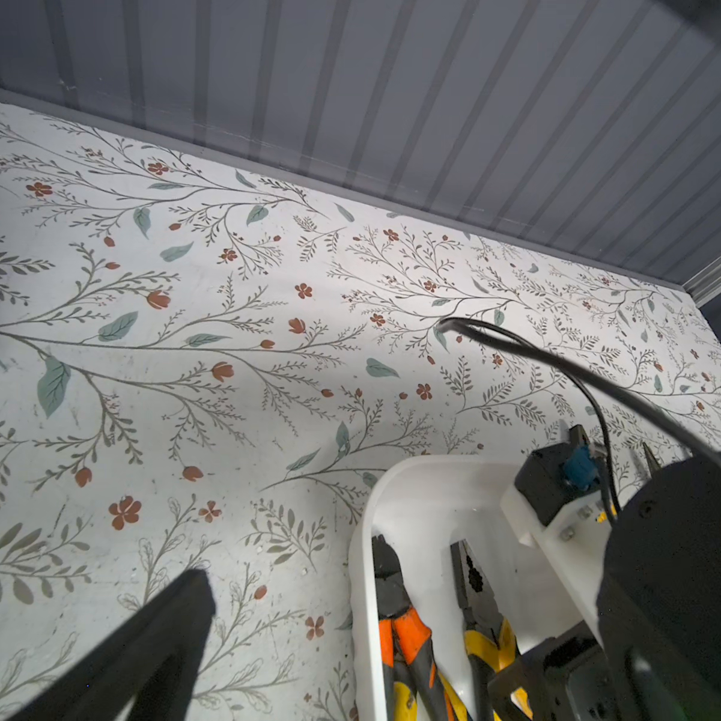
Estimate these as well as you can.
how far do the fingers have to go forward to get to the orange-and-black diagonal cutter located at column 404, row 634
~7.7 centimetres
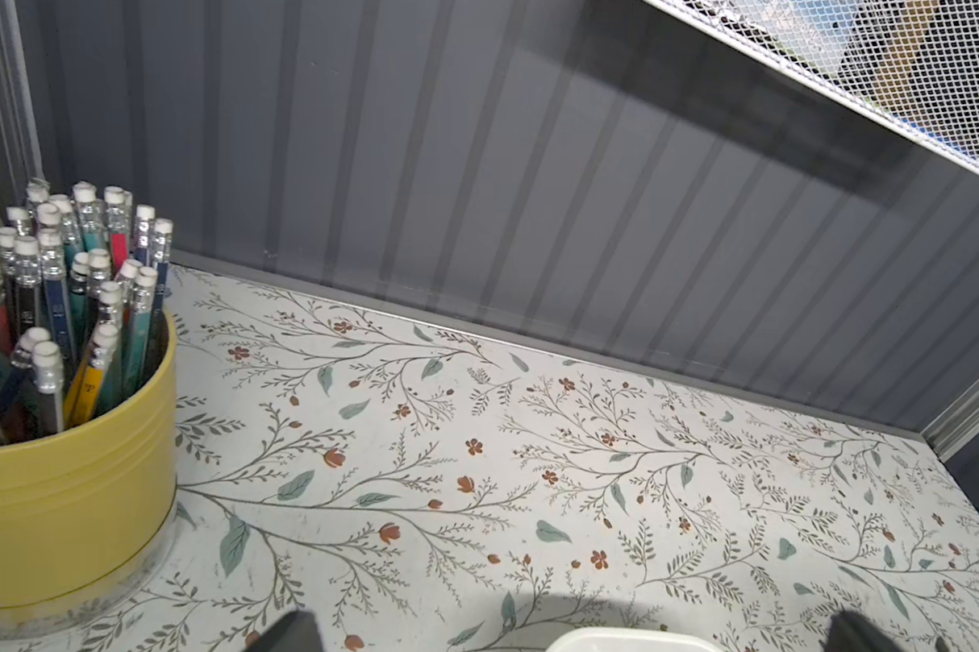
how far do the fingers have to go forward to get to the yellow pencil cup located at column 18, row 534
~10.6 centimetres
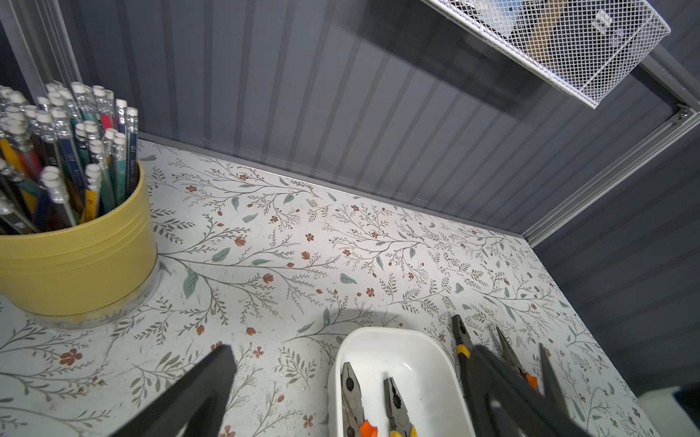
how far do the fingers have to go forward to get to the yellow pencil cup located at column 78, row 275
~9.3 centimetres
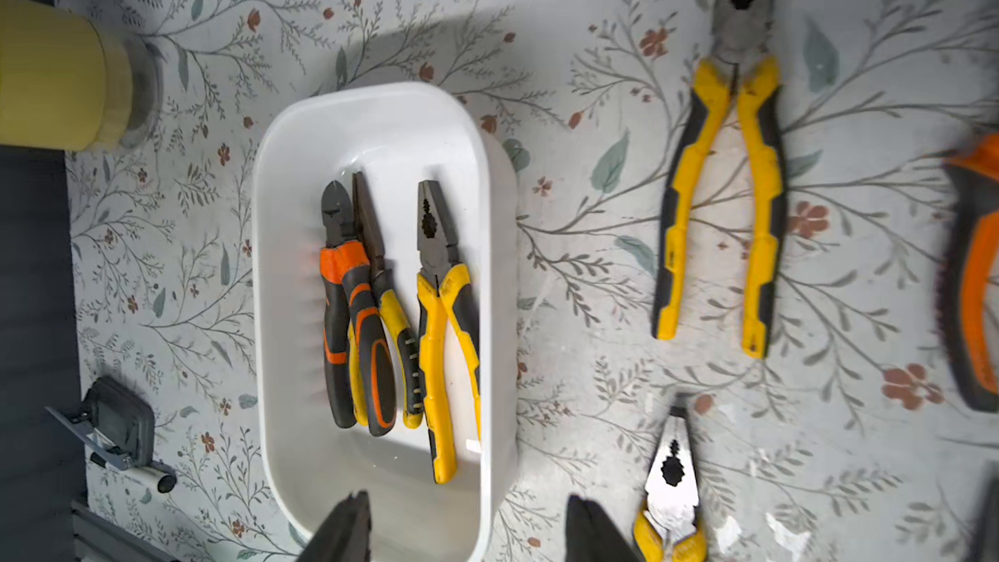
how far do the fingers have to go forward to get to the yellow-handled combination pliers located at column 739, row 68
~15.6 centimetres
